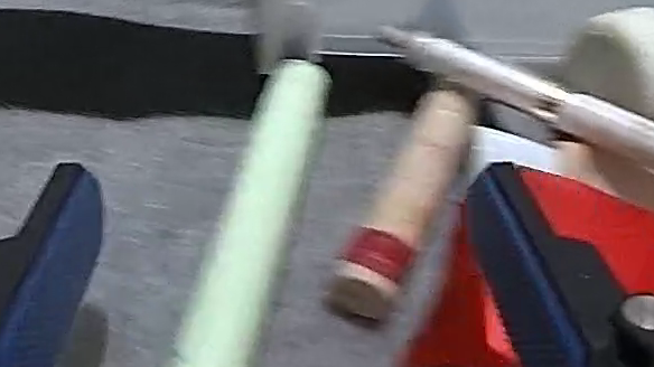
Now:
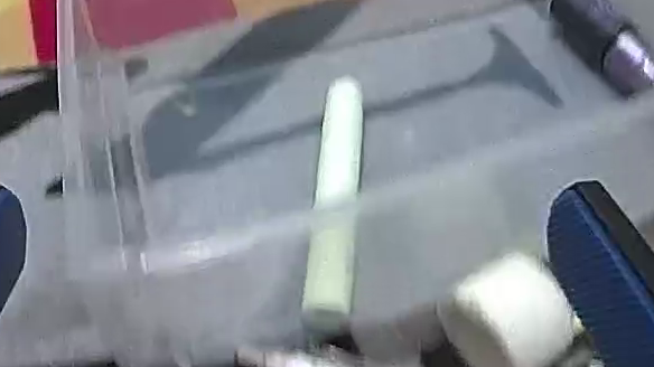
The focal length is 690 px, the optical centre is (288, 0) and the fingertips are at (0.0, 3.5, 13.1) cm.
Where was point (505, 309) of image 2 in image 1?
[643, 31]
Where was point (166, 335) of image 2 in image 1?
[309, 12]
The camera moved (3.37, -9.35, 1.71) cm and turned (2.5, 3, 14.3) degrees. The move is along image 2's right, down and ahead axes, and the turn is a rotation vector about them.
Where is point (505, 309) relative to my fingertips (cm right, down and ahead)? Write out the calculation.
Match in image 1: (643, 31)
Lens distortion: too large to triangulate
Depth ≈ 17.2 cm
Right of the camera ≈ 6.0 cm
Down from the camera ≈ 8.7 cm
Offset = (right, down, depth) - fingertips = (6.0, 8.7, 17.2) - (0.0, 3.5, 13.1) = (6.0, 5.2, 4.1) cm
Between the fingers? no
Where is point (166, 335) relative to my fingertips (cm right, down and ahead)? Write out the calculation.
Match in image 1: (309, 12)
Lens distortion: too large to triangulate
Depth ≈ 17.4 cm
Right of the camera ≈ -3.4 cm
Down from the camera ≈ 9.3 cm
Offset = (right, down, depth) - fingertips = (-3.4, 9.3, 17.4) - (0.0, 3.5, 13.1) = (-3.4, 5.8, 4.3) cm
Between the fingers? no
